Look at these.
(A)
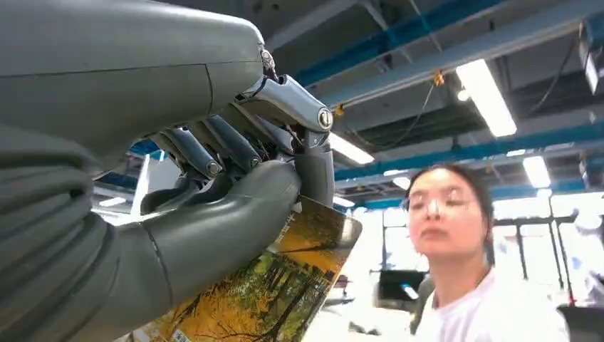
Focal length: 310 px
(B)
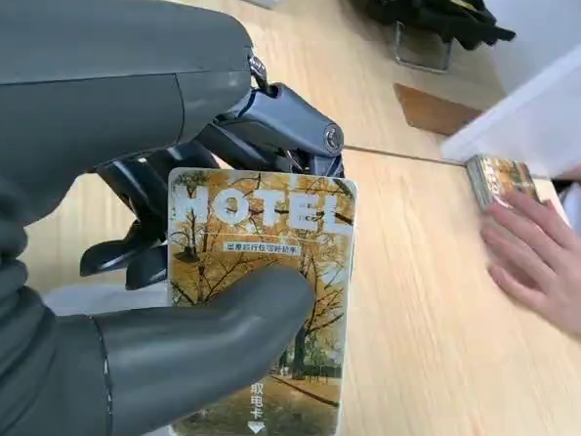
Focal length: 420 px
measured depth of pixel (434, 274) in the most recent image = 1 foot.
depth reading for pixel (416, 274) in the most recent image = 1 foot.
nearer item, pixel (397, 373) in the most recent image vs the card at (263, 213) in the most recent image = The card at (263, 213) in the most recent image.
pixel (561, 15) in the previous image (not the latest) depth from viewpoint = 6 feet.
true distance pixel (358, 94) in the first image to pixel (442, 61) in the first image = 2 feet.
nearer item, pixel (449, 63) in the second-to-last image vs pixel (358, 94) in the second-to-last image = Pixel (449, 63) in the second-to-last image.
